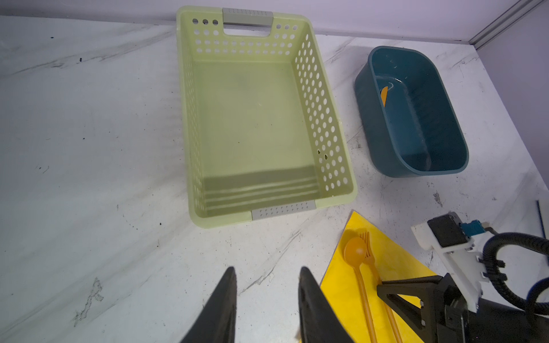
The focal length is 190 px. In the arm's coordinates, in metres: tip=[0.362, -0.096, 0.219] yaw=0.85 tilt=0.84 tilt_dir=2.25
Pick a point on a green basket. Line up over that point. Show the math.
Green basket: at (335, 149)
Going straight down, the gripper lands at: (241, 258)
Offset right in the picture ≈ 0.127 m
Offset up in the picture ≈ 0.141 m
Picture right, in the arm's axes = (cos(yaw), sin(yaw)) = (cos(0.85), sin(0.85)) = (0.660, 0.751)
Picture up, in the arm's axes = (-sin(yaw), cos(yaw)) = (-0.751, 0.660)
Move = offset right × picture right + offset up × picture up = 0.127 × (0.660, 0.751) + 0.141 × (-0.751, 0.660) = (-0.022, 0.188) m
New position = tip + move = (0.362, -0.096) + (-0.022, 0.188) = (0.340, 0.092) m
Length of the move = √((-0.022)² + 0.188²) = 0.189 m
Lined up to begin with (within 0.02 m)? 0.189 ≥ 0.02, so no
